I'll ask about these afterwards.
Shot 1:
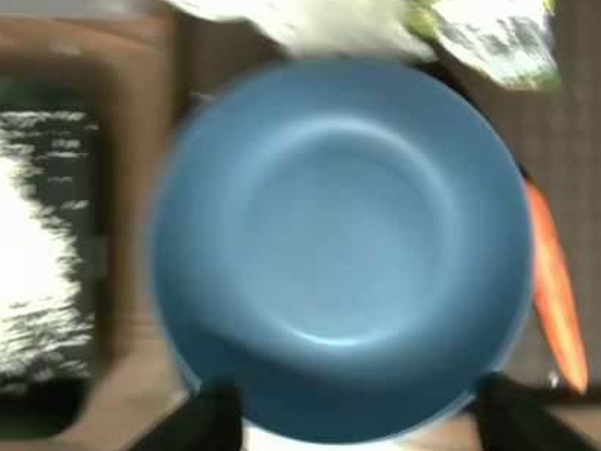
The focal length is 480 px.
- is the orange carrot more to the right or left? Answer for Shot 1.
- Right.
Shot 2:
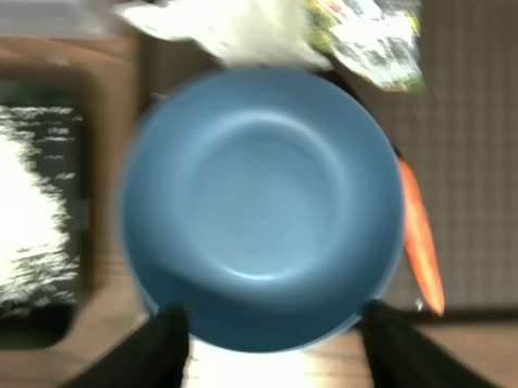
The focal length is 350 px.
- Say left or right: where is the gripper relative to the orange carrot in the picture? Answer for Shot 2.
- Left.
